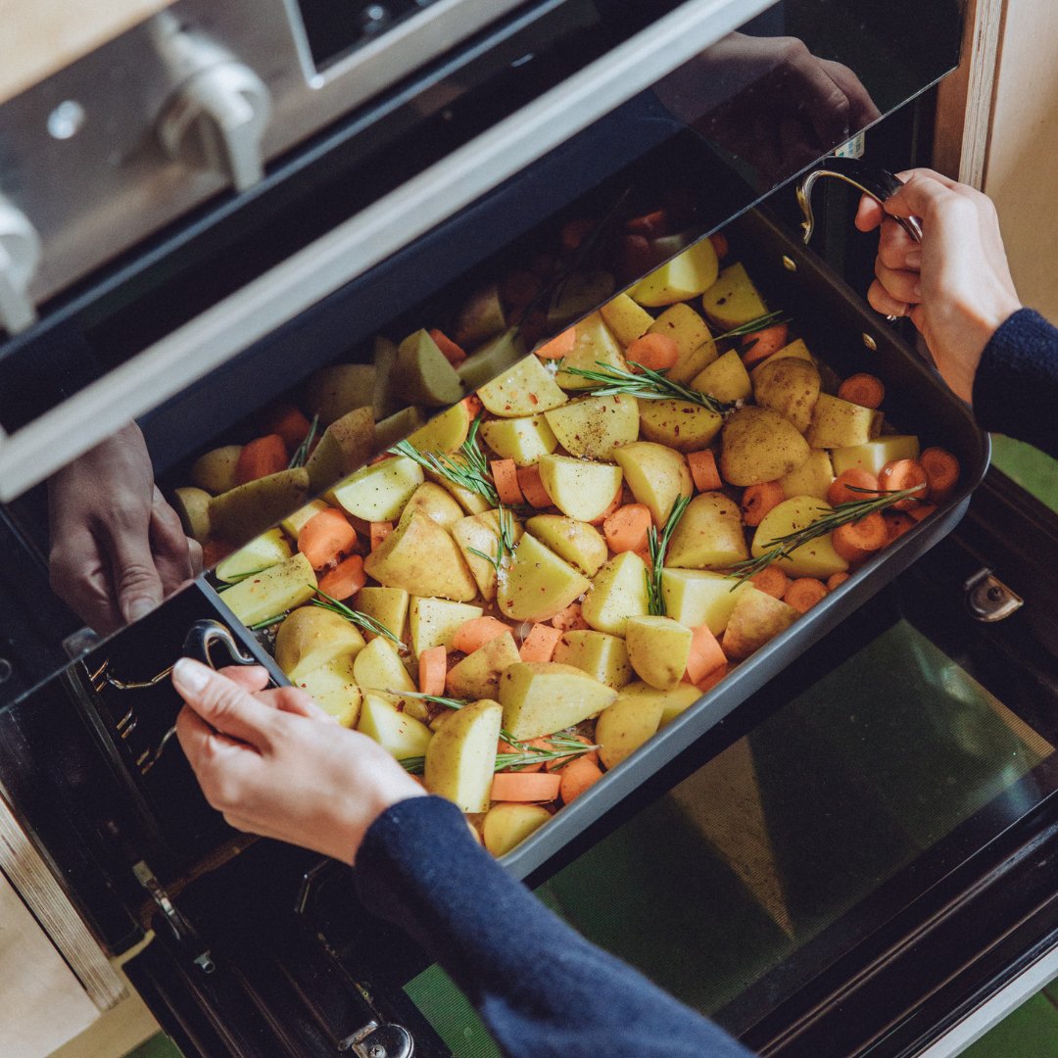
1. Give me the depth of the sliced carrot at [525, 786].
1) 44.3 cm
2) 94.2 cm
3) 200.3 cm
4) 20.8 cm
2
2. Does the oven door hinge at [174, 918] sit beyond the 46 cm mark from the camera?
1) Yes
2) No
1
3. Tell me the distance from the camera to pixel [500, 490].
1) 38.9 cm
2) 63.5 cm
3) 23.9 cm
4) 103.5 cm
4
